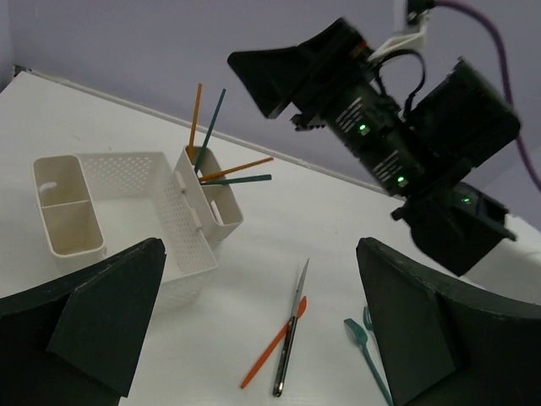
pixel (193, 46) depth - 613 mm
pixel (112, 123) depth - 612 mm
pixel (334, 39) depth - 251 mm
